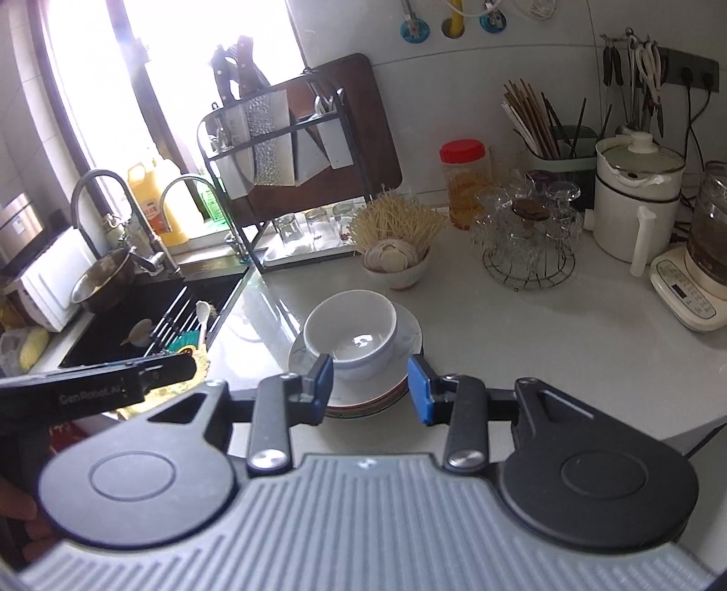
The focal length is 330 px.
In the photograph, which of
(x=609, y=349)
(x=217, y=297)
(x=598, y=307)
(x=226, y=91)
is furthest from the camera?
(x=217, y=297)

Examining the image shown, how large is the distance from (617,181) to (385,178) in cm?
43.8

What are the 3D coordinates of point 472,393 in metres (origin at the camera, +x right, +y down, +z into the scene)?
(0.028, 0.031, 0.085)

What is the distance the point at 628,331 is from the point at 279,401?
0.490 metres

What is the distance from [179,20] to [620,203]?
107.7 centimetres

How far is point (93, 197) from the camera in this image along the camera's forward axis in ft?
3.220

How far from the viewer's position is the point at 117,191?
3.303 feet

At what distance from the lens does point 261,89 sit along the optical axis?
49.4 centimetres

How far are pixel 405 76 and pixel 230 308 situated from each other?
0.602 meters

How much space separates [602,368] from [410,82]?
0.606 metres

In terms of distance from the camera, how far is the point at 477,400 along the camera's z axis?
8.0 cm

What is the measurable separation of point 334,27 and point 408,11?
0.508 ft

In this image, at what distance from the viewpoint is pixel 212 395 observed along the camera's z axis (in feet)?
0.263

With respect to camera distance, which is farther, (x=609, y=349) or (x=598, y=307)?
(x=598, y=307)

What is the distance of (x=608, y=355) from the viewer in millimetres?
358

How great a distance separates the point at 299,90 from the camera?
1.721ft

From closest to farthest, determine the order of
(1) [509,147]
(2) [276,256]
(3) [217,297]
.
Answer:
(1) [509,147], (2) [276,256], (3) [217,297]

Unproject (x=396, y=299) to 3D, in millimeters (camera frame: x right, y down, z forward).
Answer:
(48, 32, 559)

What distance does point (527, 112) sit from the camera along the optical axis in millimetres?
508

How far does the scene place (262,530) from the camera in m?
0.038

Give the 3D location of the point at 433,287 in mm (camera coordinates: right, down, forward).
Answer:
(109, 12, 557)

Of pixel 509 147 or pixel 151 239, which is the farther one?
pixel 151 239

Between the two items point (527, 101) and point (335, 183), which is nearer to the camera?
point (527, 101)
